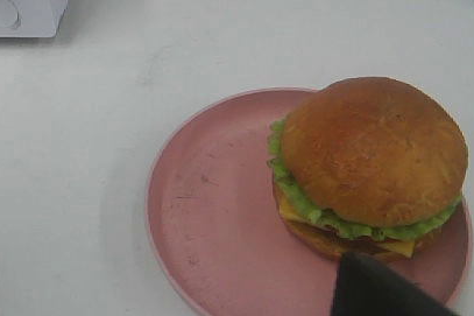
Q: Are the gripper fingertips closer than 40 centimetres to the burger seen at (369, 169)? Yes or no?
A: yes
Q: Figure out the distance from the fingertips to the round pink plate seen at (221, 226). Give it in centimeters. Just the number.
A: 28.5
